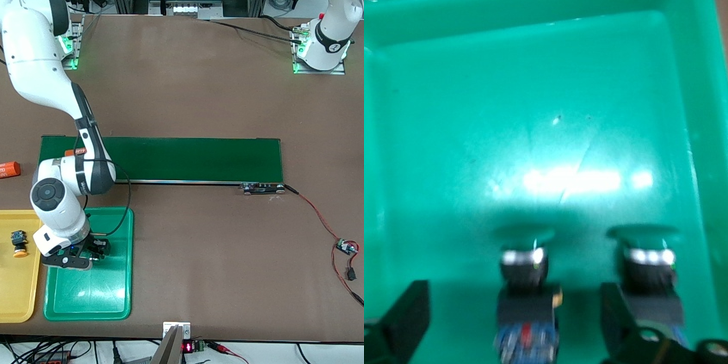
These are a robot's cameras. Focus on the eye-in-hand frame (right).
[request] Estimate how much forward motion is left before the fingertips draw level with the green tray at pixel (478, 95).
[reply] Something like 7.8 centimetres.
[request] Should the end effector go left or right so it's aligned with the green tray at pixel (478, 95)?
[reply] I'm going with left.
